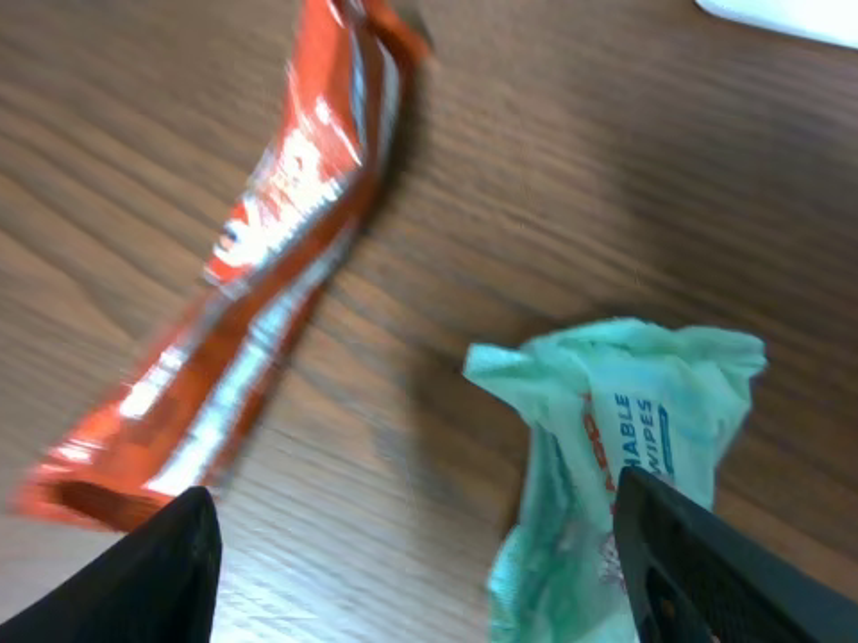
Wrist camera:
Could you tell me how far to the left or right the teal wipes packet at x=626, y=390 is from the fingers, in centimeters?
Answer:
5 right
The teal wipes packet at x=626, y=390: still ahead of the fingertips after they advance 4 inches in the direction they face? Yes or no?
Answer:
no
